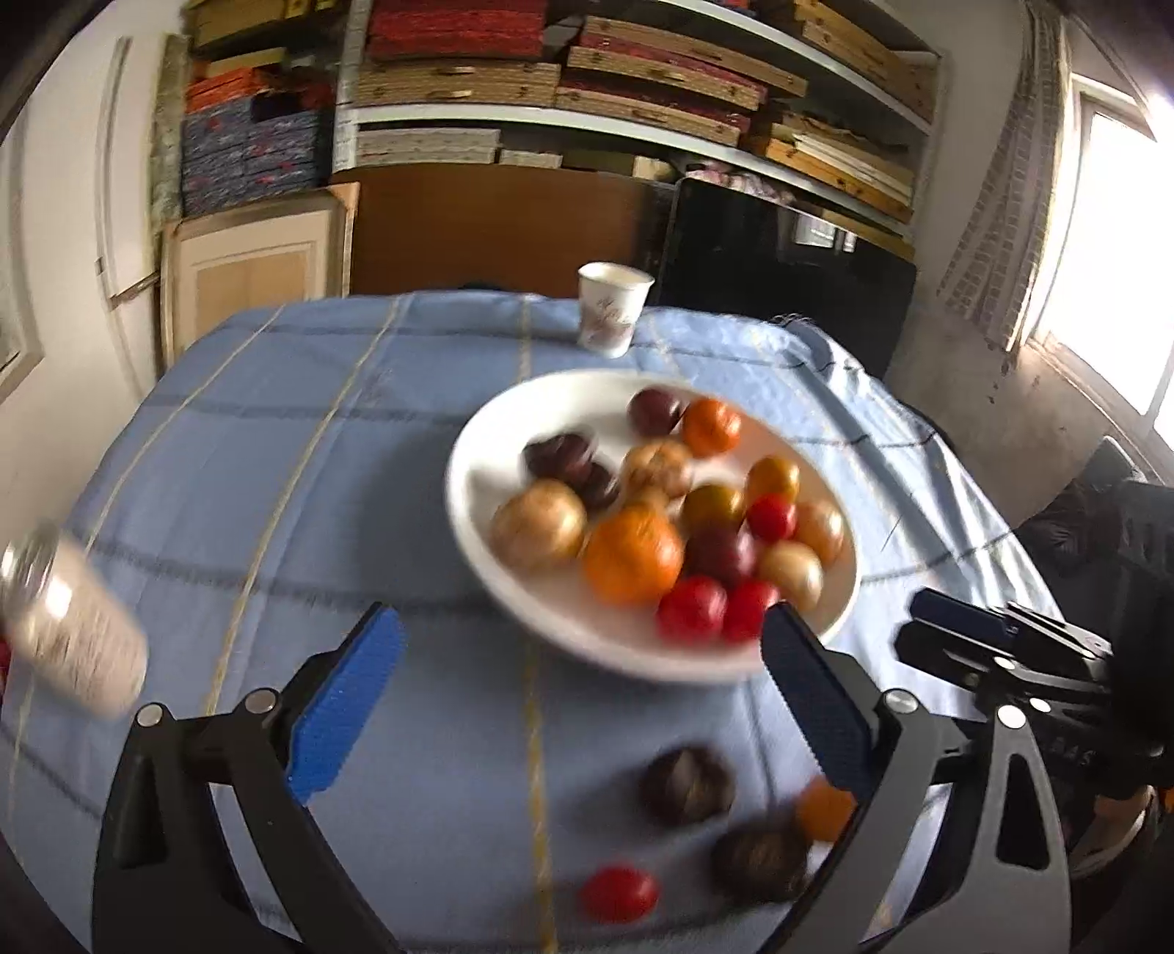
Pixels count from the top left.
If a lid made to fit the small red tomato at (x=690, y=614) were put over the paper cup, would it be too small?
Yes
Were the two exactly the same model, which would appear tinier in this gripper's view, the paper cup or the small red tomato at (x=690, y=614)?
The paper cup
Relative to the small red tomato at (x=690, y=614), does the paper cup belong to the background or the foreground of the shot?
The background
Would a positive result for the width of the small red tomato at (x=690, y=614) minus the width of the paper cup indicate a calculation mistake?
Yes
